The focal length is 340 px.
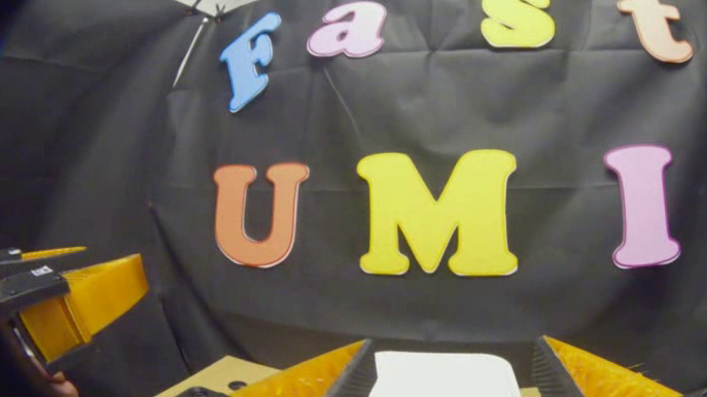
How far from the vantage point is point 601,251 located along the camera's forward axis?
1.677 feet

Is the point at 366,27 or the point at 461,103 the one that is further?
the point at 366,27

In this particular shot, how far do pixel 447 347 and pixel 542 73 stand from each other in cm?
73.9

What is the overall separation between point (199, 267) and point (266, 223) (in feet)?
0.98

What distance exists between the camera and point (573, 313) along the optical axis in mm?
525

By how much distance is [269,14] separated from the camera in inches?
36.75

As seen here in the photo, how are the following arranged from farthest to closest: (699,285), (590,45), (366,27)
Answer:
(366,27)
(590,45)
(699,285)

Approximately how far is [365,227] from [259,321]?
413 mm

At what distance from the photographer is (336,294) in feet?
2.39

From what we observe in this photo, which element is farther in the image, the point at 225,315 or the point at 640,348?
the point at 225,315

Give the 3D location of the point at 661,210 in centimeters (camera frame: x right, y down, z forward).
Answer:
(60.8, 2.7, 44.7)

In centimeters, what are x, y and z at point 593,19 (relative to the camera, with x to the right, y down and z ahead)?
(56.4, -55.1, 55.9)

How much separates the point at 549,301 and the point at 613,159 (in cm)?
37.1

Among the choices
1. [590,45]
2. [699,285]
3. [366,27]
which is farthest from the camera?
[366,27]

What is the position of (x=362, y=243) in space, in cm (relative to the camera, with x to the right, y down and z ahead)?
(1.8, 11.0, 72.2)

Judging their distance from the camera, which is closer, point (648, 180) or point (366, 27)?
point (648, 180)

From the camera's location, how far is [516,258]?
0.59 meters

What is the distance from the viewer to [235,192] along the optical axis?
2.814 feet

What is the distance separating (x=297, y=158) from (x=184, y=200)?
42.6 cm

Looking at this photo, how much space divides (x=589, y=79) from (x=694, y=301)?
663mm

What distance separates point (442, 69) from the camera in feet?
2.33

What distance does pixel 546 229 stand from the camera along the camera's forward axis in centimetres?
57.4

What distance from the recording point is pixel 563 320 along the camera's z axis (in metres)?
0.53
